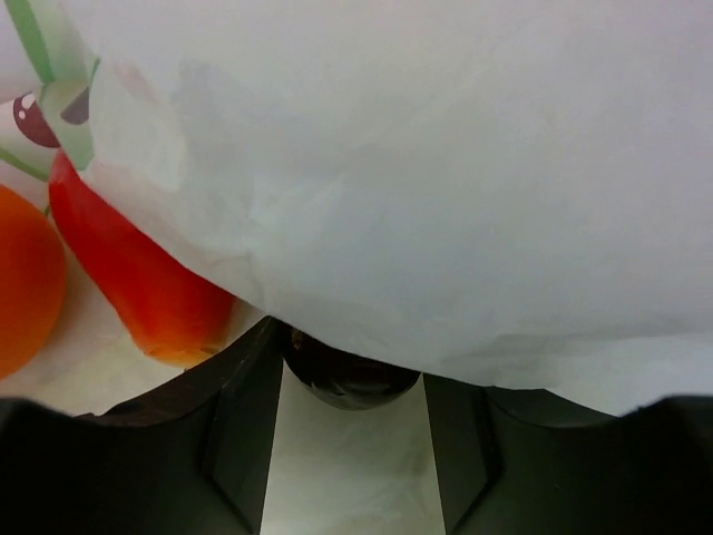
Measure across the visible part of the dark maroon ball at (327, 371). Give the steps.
True span: about 3.6 cm
Endpoints: (284, 356), (398, 397)
Apparent span = sqrt((398 - 284)^2 + (397 - 356)^2) = 121 px
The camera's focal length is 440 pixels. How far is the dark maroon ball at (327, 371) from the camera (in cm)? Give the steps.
Distance from the camera = focal length * true span / apparent span = 440 * 3.6 / 121 = 13.1 cm
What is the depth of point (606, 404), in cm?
14.3
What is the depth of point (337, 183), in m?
0.08
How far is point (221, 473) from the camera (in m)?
0.08
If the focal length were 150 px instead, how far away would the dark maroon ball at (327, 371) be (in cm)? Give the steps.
Distance from the camera = focal length * true span / apparent span = 150 * 3.6 / 121 = 4.5 cm
